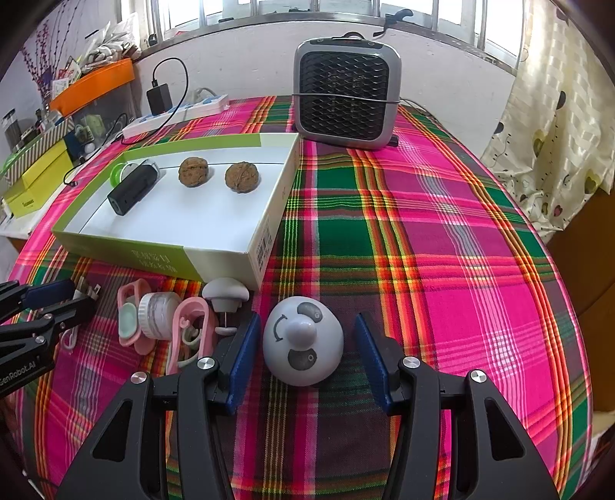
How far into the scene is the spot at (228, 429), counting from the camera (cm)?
8.9 cm.

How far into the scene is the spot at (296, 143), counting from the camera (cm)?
18.8 cm.

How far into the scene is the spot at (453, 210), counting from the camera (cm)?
18.6 cm.

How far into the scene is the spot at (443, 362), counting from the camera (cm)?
10.7 cm.

